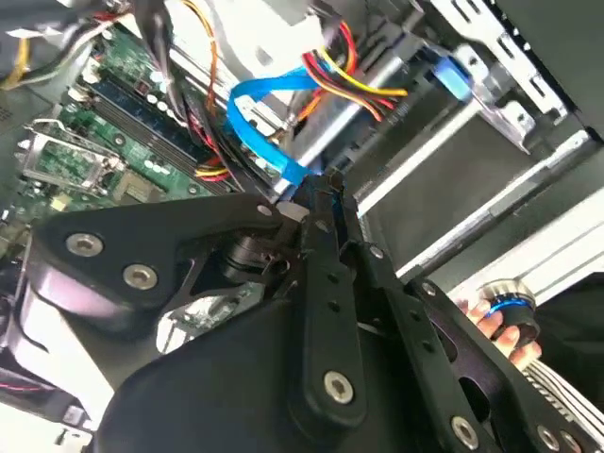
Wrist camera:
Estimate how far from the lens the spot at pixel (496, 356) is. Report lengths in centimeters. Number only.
9.7
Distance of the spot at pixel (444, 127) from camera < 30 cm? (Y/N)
Y
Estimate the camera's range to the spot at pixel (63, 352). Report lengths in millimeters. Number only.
66
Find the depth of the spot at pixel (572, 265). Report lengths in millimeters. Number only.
417
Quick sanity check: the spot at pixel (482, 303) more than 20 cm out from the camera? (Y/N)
Y
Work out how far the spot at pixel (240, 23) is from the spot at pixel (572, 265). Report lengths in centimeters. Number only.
42.7
